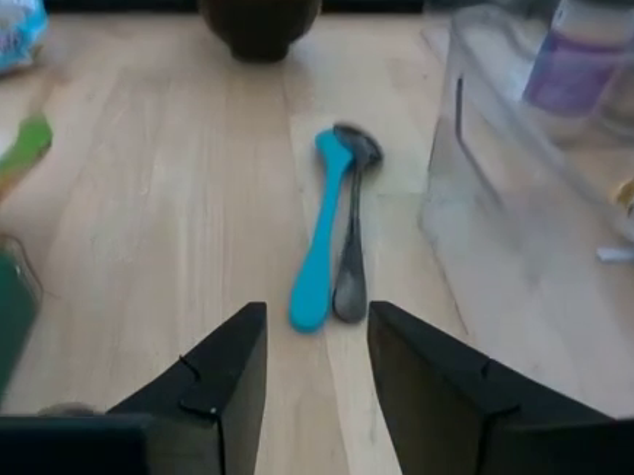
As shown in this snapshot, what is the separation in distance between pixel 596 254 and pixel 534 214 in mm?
40

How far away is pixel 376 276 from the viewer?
0.819ft

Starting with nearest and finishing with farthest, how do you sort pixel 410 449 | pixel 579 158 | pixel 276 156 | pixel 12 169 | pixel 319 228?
1. pixel 410 449
2. pixel 12 169
3. pixel 319 228
4. pixel 276 156
5. pixel 579 158

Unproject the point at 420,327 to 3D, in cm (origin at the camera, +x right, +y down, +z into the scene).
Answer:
(1.9, 1.7, 9.2)

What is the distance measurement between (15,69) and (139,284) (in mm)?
288

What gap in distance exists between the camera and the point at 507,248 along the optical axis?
275 mm

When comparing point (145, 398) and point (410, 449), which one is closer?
point (145, 398)

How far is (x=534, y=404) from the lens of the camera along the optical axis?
0.208ft

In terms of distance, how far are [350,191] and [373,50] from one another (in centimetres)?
22.6

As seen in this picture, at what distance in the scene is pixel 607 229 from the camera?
294 mm

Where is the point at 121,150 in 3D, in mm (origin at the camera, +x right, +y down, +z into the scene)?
(-134, -59, 310)

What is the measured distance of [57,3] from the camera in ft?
1.541

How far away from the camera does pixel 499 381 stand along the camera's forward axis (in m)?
0.070

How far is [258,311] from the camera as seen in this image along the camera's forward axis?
3.87 inches

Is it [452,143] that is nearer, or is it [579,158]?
[452,143]

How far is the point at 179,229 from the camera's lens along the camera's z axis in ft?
0.855

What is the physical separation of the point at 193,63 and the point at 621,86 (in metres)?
0.329

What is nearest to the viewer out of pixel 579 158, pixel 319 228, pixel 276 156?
pixel 319 228

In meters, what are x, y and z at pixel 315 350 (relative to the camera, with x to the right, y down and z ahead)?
(-0.001, 0.051, 0.213)

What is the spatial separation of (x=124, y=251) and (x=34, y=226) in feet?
0.191

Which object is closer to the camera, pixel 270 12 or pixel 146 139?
pixel 146 139

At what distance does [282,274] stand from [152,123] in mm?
175

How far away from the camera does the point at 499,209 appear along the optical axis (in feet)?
0.984
